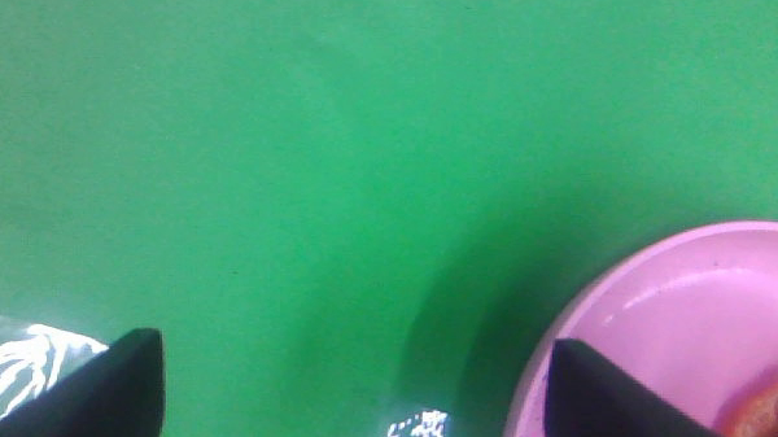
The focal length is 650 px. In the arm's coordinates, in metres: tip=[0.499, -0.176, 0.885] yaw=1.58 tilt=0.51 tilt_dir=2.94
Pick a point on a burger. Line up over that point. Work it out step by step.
Burger: pixel (757, 423)
Where the gripper would land: (317, 338)
Gap right in the image ≈ 0.173 m
Gap up in the image ≈ -0.033 m
Image right, in the arm's axes = (cos(yaw), sin(yaw)) = (cos(1.58), sin(1.58)) = (-0.009, 1.000)
Image up, in the arm's axes = (-sin(yaw), cos(yaw)) = (-1.000, -0.009)
Move = gap right · image right + gap up · image up = 0.173 · (-0.009, 1.000) + (-0.033) · (-1.000, -0.009) = (0.031, 0.173) m
Target = tip + move = (0.499, -0.176) + (0.031, 0.173) = (0.530, -0.003) m
Distance to move = √(0.031² + 0.173²) = 0.176 m
Already lined up (within 0.02 m)? 0.176 ≥ 0.02, so no
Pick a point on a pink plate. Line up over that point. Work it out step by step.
Pink plate: pixel (637, 352)
Where the gripper would land: (317, 338)
Gap right in the image ≈ 0.124 m
Gap up in the image ≈ -0.005 m
Image right, in the arm's axes = (cos(yaw), sin(yaw)) = (cos(1.58), sin(1.58)) = (-0.009, 1.000)
Image up, in the arm's axes = (-sin(yaw), cos(yaw)) = (-1.000, -0.009)
Move = gap right · image right + gap up · image up = 0.124 · (-0.009, 1.000) + (-0.005) · (-1.000, -0.009) = (0.004, 0.124) m
Target = tip + move = (0.499, -0.176) + (0.004, 0.124) = (0.503, -0.052) m
Distance to move = √(0.004² + 0.124²) = 0.124 m
Already lined up (within 0.02 m)? 0.124 ≥ 0.02, so no
